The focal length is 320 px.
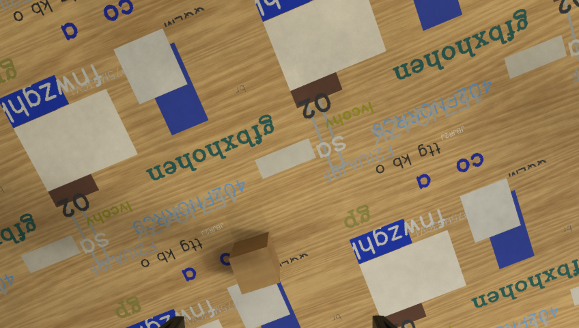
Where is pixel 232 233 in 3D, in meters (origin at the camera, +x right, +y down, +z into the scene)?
(-0.041, 0.050, 0.229)

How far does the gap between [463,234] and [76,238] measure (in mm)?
277

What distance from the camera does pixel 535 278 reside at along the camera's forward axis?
0.788 feet

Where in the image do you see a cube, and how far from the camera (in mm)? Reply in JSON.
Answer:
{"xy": [255, 263], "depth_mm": 206}

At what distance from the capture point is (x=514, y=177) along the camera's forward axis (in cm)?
22.8

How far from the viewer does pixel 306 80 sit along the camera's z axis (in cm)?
21.4

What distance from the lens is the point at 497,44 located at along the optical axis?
0.699 ft

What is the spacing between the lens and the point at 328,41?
21.0cm

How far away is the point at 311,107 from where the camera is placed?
0.711 ft

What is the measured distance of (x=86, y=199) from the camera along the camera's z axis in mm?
223

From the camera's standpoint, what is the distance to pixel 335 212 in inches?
9.00

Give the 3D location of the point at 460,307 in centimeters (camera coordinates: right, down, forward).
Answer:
(12.9, 10.9, 24.2)

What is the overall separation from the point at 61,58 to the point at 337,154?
19.3 centimetres

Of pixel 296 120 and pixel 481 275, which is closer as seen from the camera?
pixel 296 120

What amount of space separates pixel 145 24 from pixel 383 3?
0.506 feet

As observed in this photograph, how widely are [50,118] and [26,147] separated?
0.026m
